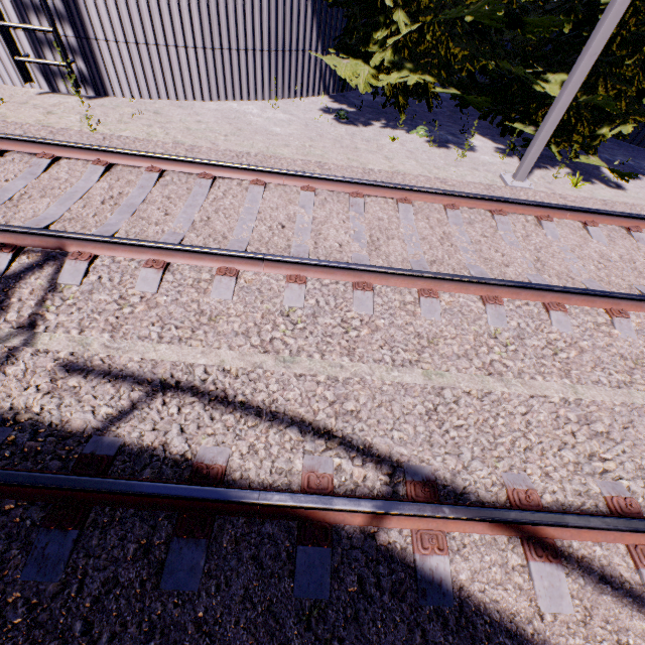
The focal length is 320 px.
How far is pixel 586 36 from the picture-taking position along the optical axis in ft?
23.3

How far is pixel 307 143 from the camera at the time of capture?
6680mm

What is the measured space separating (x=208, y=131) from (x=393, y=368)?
6206mm

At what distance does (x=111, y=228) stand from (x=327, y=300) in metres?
2.80

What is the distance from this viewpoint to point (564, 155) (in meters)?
7.92

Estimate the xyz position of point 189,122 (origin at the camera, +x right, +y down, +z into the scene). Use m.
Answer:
(-2.76, -4.17, 6.72)

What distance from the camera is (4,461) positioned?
7.23 feet

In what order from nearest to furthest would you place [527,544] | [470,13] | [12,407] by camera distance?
[527,544] < [12,407] < [470,13]

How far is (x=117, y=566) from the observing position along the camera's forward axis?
1922 mm

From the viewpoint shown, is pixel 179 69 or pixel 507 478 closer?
pixel 507 478

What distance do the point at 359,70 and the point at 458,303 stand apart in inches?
249

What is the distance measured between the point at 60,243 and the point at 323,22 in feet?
26.4

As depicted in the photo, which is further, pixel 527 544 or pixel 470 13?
pixel 470 13

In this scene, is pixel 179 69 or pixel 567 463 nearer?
pixel 567 463

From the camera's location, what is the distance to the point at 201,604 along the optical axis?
1859 millimetres

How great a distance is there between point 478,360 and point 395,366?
0.90 metres

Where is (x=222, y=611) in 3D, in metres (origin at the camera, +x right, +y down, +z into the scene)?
(-0.58, 1.66, 1.85)

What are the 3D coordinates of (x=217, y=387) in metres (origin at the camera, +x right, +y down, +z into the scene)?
(-0.92, 0.57, 2.83)

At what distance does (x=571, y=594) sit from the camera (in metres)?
2.08

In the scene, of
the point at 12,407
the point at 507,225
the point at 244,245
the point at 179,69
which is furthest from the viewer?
the point at 179,69

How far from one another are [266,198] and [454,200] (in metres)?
2.97

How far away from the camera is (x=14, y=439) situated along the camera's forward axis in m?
2.30

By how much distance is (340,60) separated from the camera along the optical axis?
23.2 feet
